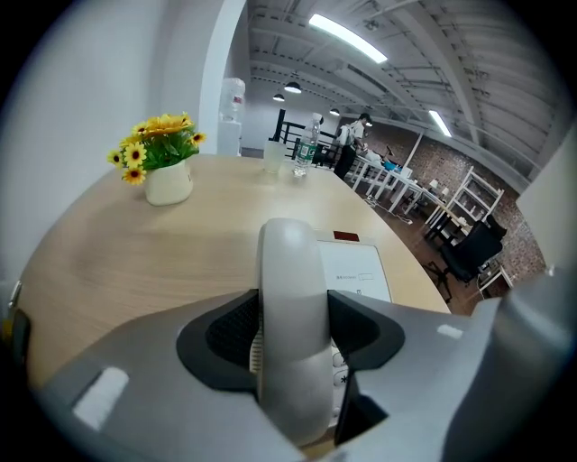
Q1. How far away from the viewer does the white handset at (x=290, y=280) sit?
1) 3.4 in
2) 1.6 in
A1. 1) 3.4 in

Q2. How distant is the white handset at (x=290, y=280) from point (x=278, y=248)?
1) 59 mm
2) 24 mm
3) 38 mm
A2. 2) 24 mm

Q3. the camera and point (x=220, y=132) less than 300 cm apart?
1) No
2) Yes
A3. 2) Yes

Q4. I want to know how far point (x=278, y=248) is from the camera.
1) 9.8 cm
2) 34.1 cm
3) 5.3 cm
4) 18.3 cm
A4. 1) 9.8 cm

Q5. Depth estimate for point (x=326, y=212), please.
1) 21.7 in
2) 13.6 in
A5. 2) 13.6 in

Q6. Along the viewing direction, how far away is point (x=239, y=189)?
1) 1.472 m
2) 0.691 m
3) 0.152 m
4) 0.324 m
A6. 4) 0.324 m

